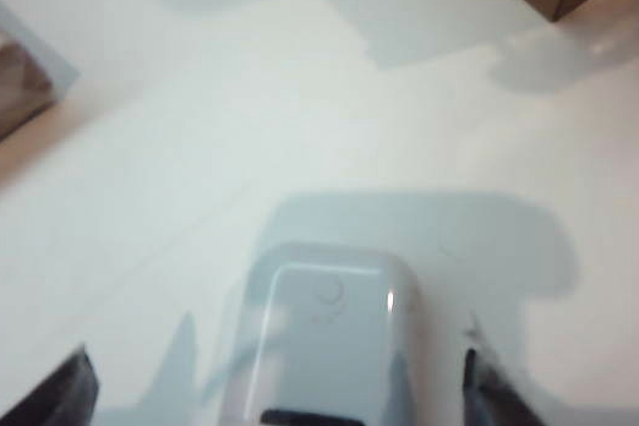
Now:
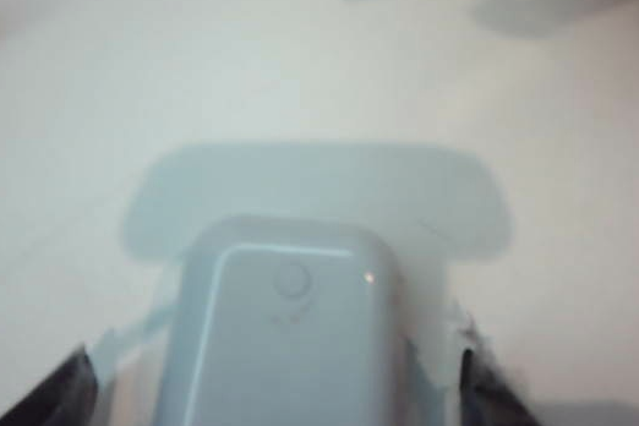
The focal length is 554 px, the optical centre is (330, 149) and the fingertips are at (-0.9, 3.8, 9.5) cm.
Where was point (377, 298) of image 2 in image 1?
[396, 305]
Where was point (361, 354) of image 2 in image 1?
[382, 349]
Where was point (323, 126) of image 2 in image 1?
[361, 170]
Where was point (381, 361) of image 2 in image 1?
[397, 355]
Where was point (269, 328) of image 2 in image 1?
[311, 327]
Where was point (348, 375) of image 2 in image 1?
[371, 365]
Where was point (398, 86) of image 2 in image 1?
[424, 137]
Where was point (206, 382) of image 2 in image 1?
[263, 366]
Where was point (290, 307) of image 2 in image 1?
[327, 311]
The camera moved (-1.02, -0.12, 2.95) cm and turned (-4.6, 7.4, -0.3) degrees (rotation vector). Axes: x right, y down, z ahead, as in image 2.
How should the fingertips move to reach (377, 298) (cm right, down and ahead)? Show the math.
Same point in image 1: (396, 305)
Lens distortion: small
Without the rotation = (396, 305) rotated by (4.6, -7.4, 0.3) degrees = (323, 257)
Parallax in x = 323 - 377 = -54 px
Pixels from centre = 323 - 330 = -7 px
Depth = (focal length * move right - pixels from centre * move ahead) / parallax = (554 * (-1.02) - (-7) * 2.95) / (-54) = (-565.08 - (-20.65)) / (-54) = -544.43 / (-54) = 10.1 cm
Right of the camera = (x - centre x) * depth / focal length = (377 - 330) * 10.1 / 554 = 0.9 cm
Down from the camera = (y - centre y) * depth / focal length = (298 - 149) * 10.1 / 554 = 2.7 cm
From the fingertips = (right, down, depth) - fingertips = (0.9, 2.7, 10.1) - (-0.9, 3.8, 9.5) = (1.8, -1.1, 0.6) cm
Between the fingers? maybe
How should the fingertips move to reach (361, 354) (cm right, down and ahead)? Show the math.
Same point in image 1: (382, 349)
Lens distortion: small
Without the rotation = (382, 349) rotated by (4.6, -7.4, 0.3) degrees = (309, 299)
Parallax in y = 299 - 354 = -55 px
Pixels from centre = 299 - 149 = 150 px
Depth = (focal length * move down - pixels from centre * move ahead) / parallax = (554 * (-0.12) - 150 * 2.95) / (-55) = (-66.48 - 442.5) / (-55) = -508.98 / (-55) = 9.3 cm
Right of the camera = (x - centre x) * depth / focal length = (361 - 330) * 9.3 / 554 = 0.5 cm
Down from the camera = (y - centre y) * depth / focal length = (354 - 149) * 9.3 / 554 = 3.4 cm
From the fingertips = (right, down, depth) - fingertips = (0.5, 3.4, 9.3) - (-0.9, 3.8, 9.5) = (1.4, -0.4, -0.2) cm
Between the fingers? yes
